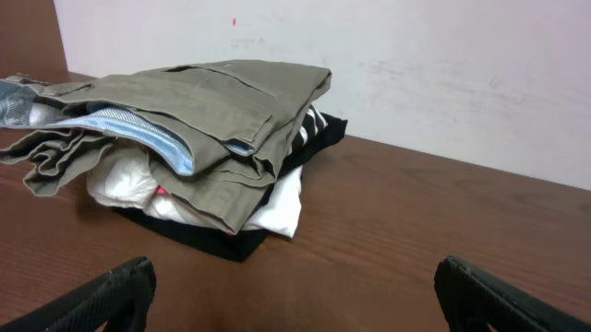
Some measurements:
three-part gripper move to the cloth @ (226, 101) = 6 cm to the left, then 1 cm up, then 19 cm forward
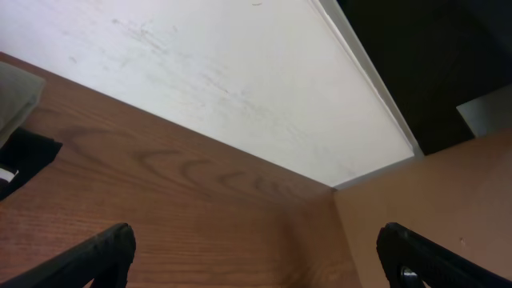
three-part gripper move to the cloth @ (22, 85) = 20 cm to the left, then 2 cm up, then 14 cm forward
